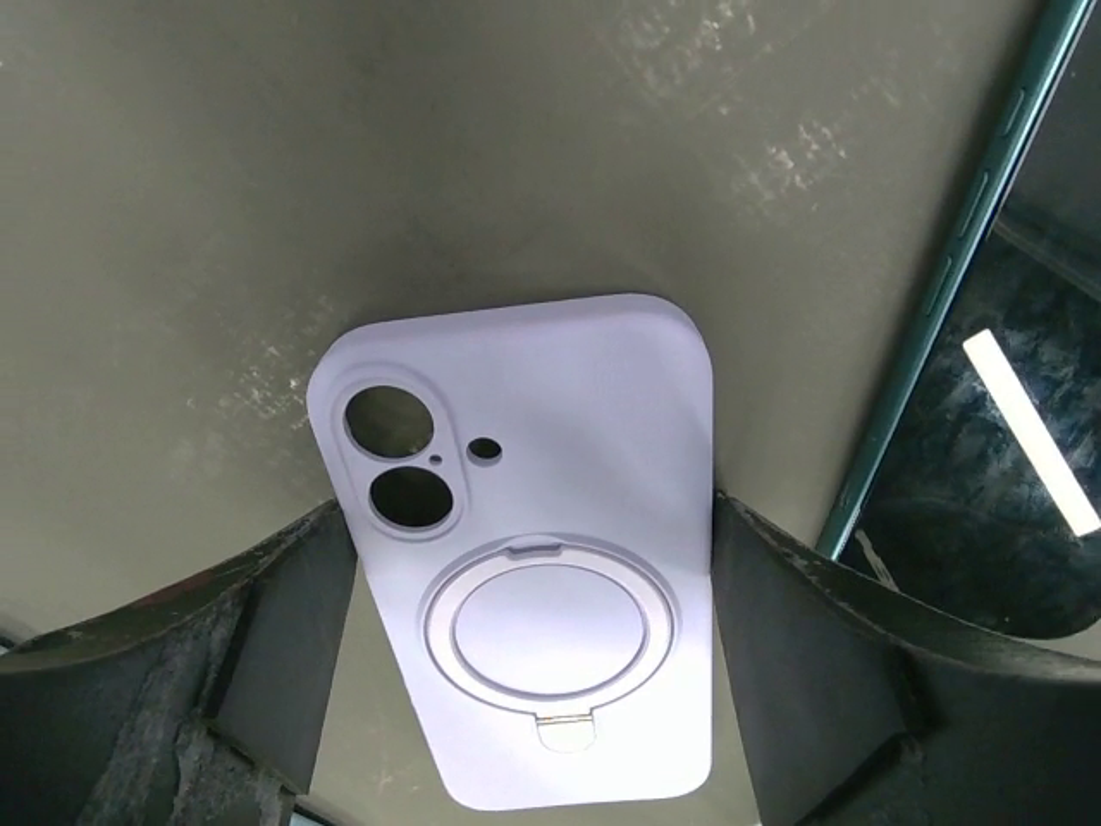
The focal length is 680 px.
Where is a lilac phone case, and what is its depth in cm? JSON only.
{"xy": [534, 585], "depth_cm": 14.5}
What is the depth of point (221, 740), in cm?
8.3
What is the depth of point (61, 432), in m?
0.139
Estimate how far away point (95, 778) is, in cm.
6.1
